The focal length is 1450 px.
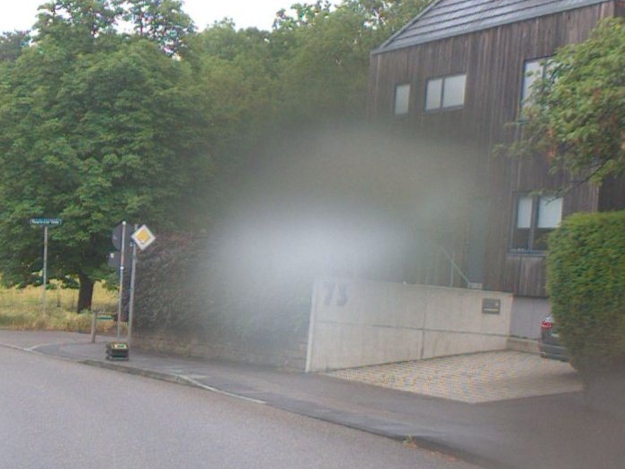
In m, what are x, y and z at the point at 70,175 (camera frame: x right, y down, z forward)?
(-9.17, -2.12, 54.71)

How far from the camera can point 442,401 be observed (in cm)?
2370

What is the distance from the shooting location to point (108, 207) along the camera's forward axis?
53.9m

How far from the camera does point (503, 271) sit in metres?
33.8

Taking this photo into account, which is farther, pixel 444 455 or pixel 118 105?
pixel 118 105

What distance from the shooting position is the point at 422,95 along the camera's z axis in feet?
124

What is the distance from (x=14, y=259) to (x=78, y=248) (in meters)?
3.10

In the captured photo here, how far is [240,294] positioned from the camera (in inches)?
1233

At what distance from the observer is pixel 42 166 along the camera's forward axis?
186ft

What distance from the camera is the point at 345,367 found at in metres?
29.1

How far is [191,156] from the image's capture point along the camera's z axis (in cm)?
5712

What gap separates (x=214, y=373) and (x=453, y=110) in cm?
1073

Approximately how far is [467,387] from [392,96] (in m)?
14.8

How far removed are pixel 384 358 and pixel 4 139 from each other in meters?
28.9

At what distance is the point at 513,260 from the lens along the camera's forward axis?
33368 millimetres

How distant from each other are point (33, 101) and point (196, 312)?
75.9ft

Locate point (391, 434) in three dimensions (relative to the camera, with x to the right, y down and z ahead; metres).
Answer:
(0.96, 2.34, 17.87)

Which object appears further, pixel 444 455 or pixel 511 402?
pixel 511 402

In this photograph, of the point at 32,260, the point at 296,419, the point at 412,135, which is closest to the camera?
the point at 296,419

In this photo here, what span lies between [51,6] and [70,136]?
5.13 m

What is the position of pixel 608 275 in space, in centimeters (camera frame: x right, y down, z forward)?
(354, 48, 1785)

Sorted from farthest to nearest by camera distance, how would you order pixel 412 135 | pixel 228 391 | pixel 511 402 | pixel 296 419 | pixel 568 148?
pixel 412 135 → pixel 228 391 → pixel 511 402 → pixel 296 419 → pixel 568 148

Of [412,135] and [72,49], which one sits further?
[72,49]
